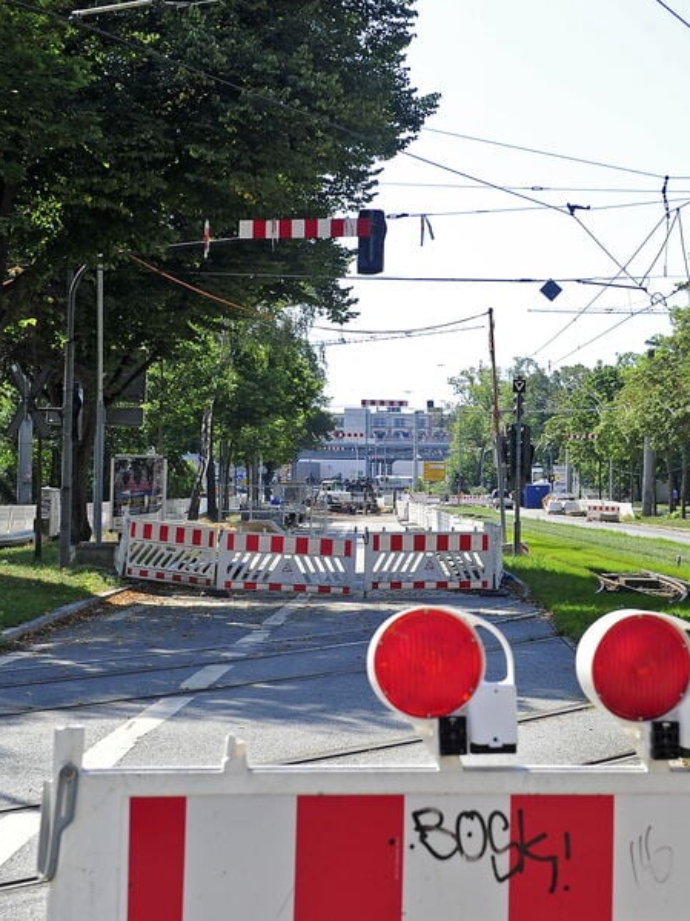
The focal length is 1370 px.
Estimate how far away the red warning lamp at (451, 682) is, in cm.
267.0
